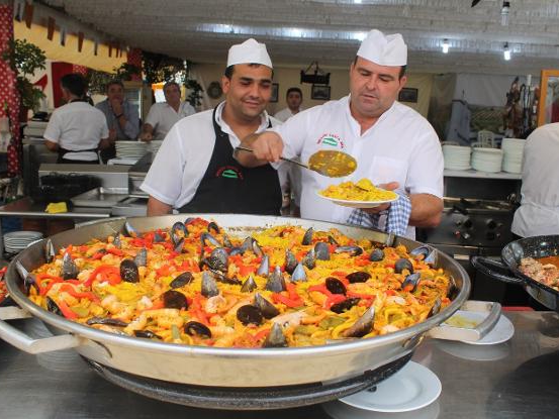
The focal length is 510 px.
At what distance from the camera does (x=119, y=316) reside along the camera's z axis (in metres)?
1.34

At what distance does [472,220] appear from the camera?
17.6 feet

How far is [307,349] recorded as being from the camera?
101 cm

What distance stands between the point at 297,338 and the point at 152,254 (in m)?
0.82

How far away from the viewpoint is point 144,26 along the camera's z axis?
10780 millimetres

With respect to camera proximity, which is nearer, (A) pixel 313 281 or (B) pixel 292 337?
(B) pixel 292 337

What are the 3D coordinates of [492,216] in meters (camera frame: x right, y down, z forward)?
(2.25, 0.07, 5.38)

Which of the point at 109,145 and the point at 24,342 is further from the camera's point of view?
the point at 109,145

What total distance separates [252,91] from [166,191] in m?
0.77

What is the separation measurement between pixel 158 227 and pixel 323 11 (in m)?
7.02

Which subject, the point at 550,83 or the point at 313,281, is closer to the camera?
the point at 313,281

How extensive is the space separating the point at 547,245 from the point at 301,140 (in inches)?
56.0

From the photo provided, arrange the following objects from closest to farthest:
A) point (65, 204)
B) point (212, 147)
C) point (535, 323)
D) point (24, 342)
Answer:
1. point (24, 342)
2. point (535, 323)
3. point (212, 147)
4. point (65, 204)

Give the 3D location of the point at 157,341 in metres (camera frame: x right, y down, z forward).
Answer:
(-0.24, 0.26, 1.02)

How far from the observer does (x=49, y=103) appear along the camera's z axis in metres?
17.5

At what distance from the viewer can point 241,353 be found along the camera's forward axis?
3.22ft

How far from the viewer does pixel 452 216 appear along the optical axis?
5405 mm

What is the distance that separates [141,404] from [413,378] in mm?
799

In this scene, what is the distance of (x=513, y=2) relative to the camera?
6.97 m

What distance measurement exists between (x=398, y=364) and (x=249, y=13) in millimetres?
8485

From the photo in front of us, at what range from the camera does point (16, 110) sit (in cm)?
844

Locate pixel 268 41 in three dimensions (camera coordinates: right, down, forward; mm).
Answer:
(-267, -4049, 12399)

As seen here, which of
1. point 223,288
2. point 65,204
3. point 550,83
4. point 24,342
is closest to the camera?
point 24,342
